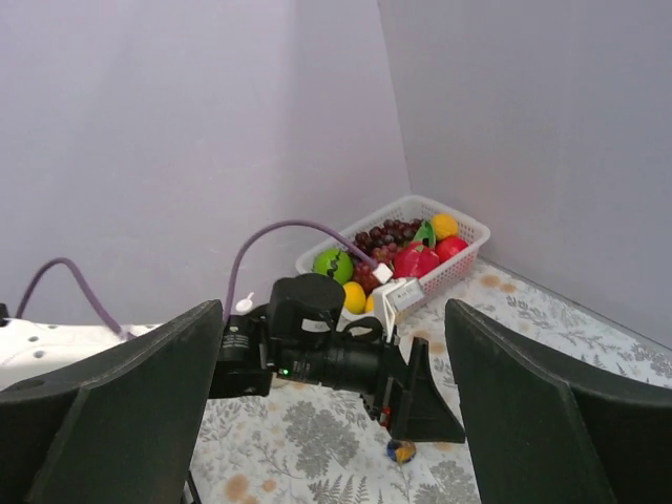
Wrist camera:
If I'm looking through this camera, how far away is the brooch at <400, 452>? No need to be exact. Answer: 24 inches
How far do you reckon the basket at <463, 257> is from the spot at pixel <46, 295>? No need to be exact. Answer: 29 inches
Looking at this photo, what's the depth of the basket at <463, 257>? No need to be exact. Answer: 31 inches
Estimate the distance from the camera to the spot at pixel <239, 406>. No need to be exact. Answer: 30 inches
